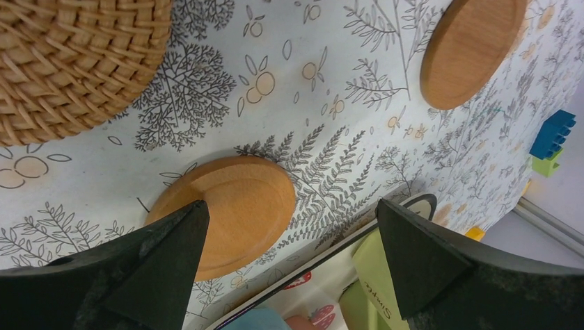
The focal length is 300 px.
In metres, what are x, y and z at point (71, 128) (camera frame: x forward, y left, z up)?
(0.103, 0.076, 0.013)

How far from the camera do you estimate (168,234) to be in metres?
0.103

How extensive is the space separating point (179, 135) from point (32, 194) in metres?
0.058

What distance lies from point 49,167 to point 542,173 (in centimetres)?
61.3

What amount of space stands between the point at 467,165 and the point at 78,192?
35.2 cm

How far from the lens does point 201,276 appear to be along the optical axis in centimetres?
18.4

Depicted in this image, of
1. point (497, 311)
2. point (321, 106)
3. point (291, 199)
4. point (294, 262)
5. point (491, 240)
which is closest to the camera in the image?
point (497, 311)

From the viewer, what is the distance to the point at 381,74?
17.6 cm

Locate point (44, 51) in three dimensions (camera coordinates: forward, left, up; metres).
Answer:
(0.088, 0.072, 0.033)

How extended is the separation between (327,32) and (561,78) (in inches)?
13.44

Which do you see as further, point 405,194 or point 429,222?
point 405,194

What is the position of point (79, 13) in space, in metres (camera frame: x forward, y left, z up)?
(0.088, 0.062, 0.044)

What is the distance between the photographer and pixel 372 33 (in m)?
0.155

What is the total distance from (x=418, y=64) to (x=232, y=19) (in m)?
0.126

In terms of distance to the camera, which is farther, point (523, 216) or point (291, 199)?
point (523, 216)

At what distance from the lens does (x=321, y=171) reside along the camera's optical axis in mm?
199

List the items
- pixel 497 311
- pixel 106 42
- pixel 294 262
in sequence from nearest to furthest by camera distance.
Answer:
pixel 497 311
pixel 106 42
pixel 294 262

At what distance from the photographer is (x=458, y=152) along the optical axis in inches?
11.74

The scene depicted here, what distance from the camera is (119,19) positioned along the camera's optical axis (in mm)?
94

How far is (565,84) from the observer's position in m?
0.349

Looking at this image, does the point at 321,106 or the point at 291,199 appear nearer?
the point at 321,106

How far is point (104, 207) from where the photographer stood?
0.132 meters

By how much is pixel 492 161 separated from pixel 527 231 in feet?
1.113
